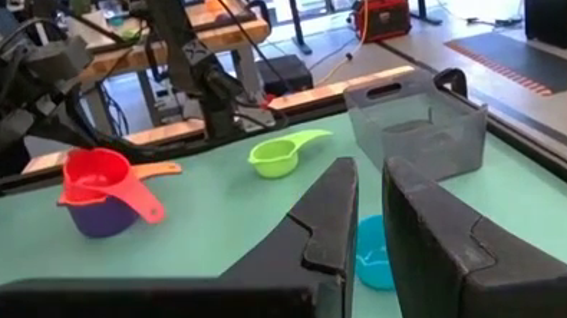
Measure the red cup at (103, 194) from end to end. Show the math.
True size ≈ 11.7 cm
Endpoints: (71, 152), (127, 227)
Size in pixels = sqrt((127 - 71)^2 + (227 - 152)^2) = 94 px
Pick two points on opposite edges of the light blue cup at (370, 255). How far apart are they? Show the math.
True size ≈ 6.5 cm
Endpoints: (364, 220), (376, 289)
Size in pixels = sqrt((376 - 364)^2 + (289 - 220)^2) = 70 px
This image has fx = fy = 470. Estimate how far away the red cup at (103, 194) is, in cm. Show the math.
Depth = focal length * true size / size in pixels = 470 * 11.7 / 94 = 58.5 cm
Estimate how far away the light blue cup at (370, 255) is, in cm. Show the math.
Depth = focal length * true size / size in pixels = 470 * 6.5 / 70 = 43.6 cm
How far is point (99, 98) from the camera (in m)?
1.55
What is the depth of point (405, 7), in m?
3.94
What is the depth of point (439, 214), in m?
0.08
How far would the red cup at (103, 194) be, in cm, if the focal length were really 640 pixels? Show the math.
Depth = focal length * true size / size in pixels = 640 * 11.7 / 94 = 79.7 cm
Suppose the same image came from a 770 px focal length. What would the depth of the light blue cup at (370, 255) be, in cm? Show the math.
Depth = focal length * true size / size in pixels = 770 * 6.5 / 70 = 71.5 cm
